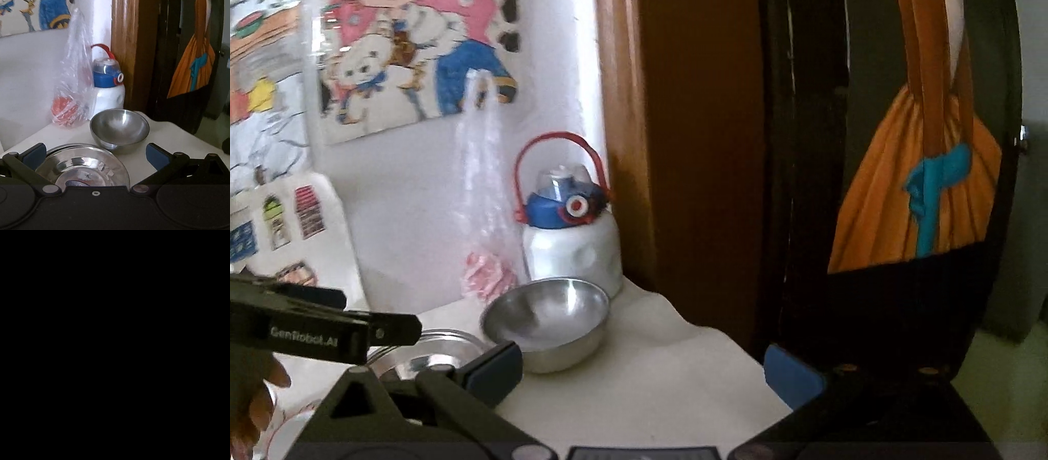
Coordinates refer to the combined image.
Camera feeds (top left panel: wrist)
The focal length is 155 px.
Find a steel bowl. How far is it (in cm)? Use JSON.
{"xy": [119, 130], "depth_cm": 34.9}
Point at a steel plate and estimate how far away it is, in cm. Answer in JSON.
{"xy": [83, 166], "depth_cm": 27.0}
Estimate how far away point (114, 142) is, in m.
0.32
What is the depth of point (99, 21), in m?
0.41
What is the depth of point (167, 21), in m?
0.49
